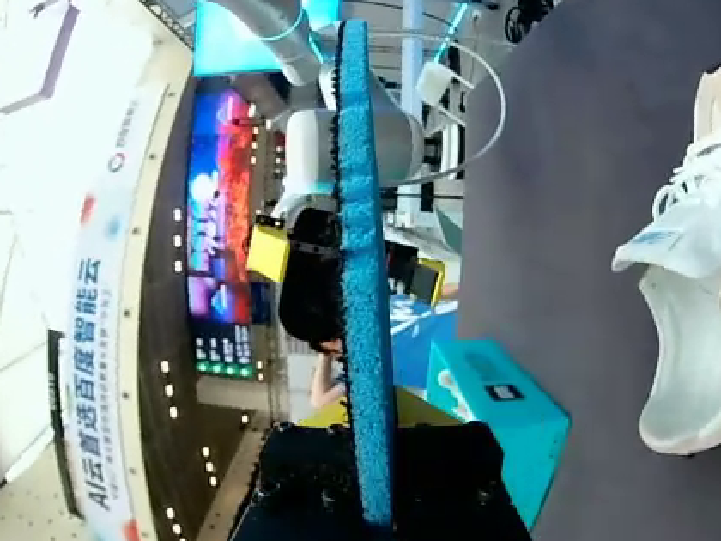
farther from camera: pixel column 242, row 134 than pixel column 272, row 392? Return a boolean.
False
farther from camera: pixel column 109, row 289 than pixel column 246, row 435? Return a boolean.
False
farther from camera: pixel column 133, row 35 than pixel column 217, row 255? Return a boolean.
False
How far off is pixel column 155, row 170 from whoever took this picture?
It's about 5.06 m away.
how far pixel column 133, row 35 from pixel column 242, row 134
2.84 m or so.
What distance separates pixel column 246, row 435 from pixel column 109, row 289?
Roughly 4.22 m in a straight line.
